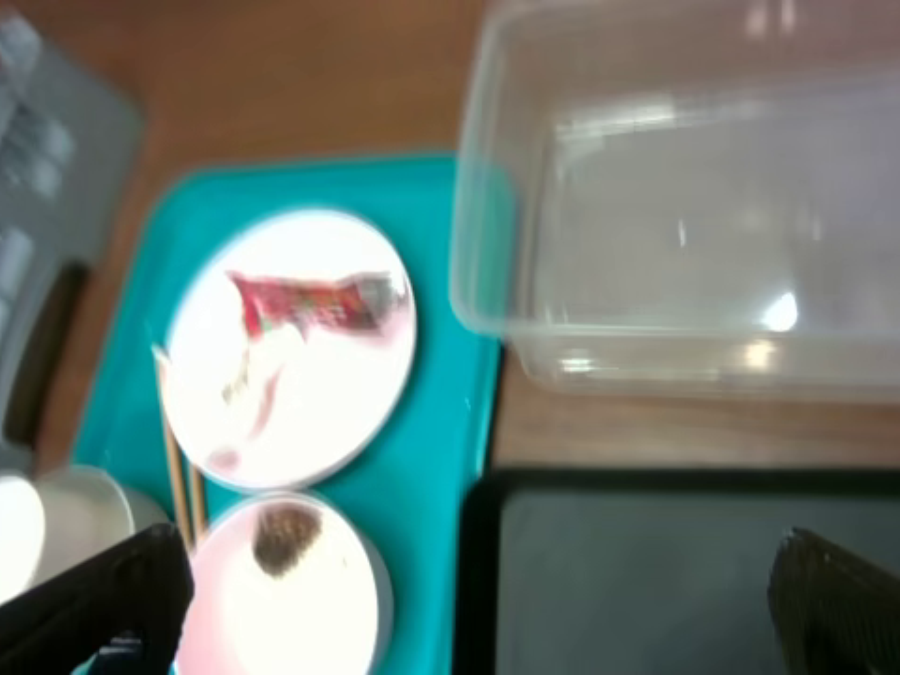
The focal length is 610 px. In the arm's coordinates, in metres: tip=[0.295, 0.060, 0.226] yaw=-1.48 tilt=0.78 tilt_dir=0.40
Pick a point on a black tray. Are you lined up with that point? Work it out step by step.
Black tray: pixel (614, 563)
Going straight down, the gripper lands at: (614, 537)
Offset right in the image ~ -0.001 m
Offset up in the image ~ -0.012 m
Image right, in the arm's axes = (cos(yaw), sin(yaw)) = (cos(-1.48), sin(-1.48)) = (0.091, -0.996)
Image up, in the arm's axes = (-sin(yaw), cos(yaw)) = (0.996, 0.091)
Move = offset right * image right + offset up * image up = -0.001 * (0.091, -0.996) + (-0.012) * (0.996, 0.091) = (-0.012, 0.000) m
New position = tip + move = (0.295, 0.060) + (-0.012, 0.000) = (0.283, 0.060) m
Length of the move = sqrt((-0.012)**2 + 0.000**2) = 0.012 m
Lined up (within 0.02 m)? 0.012 < 0.02, so yes
